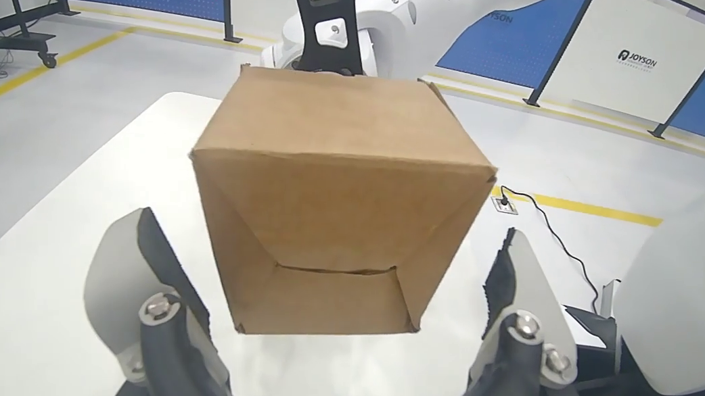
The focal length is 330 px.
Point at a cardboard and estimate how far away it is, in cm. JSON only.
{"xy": [342, 194], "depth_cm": 9.7}
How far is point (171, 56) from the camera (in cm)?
238.1
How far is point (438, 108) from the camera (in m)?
0.12
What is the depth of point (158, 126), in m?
0.57
